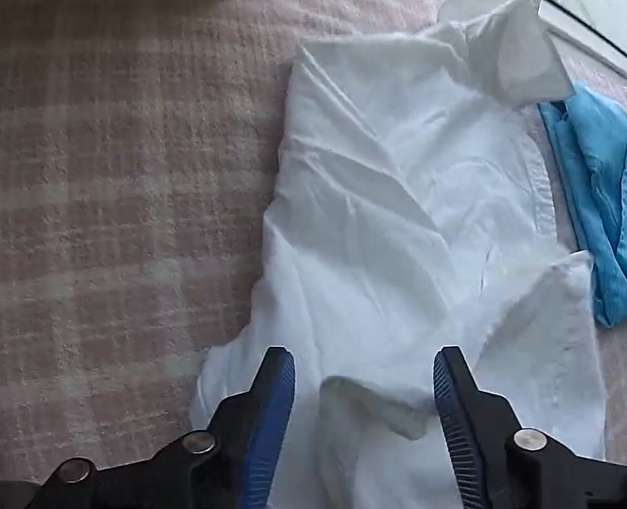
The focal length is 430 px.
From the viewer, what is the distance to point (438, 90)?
26.0cm

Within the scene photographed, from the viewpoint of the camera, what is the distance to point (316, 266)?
0.178 meters

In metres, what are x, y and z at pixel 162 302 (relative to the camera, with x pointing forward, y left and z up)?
(0.165, 0.061, -0.019)

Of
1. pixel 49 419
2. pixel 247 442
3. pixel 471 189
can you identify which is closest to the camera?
pixel 247 442

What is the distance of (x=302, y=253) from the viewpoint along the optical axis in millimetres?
178

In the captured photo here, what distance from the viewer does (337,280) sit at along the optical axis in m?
0.179

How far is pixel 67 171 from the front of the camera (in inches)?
6.20

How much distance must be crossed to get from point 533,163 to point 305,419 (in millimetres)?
257

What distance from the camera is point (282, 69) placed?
221 millimetres

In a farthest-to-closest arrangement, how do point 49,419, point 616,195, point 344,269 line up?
point 616,195 → point 344,269 → point 49,419

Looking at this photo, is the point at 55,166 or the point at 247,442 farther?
the point at 55,166

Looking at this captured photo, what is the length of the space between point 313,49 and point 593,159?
0.858ft

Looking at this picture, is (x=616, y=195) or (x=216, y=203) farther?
(x=616, y=195)

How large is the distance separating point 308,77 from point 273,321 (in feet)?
0.404

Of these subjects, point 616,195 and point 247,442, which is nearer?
point 247,442

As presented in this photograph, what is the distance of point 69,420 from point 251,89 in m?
0.174

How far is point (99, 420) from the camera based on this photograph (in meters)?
0.142

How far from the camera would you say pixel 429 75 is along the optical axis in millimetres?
257

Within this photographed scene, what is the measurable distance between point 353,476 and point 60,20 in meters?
0.241

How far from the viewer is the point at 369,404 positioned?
0.460 ft

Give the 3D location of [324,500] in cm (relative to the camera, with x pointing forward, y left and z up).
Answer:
(14.7, -0.2, -9.4)

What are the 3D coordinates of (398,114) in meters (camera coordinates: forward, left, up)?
(0.241, -0.048, 0.082)

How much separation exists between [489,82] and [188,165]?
236 millimetres
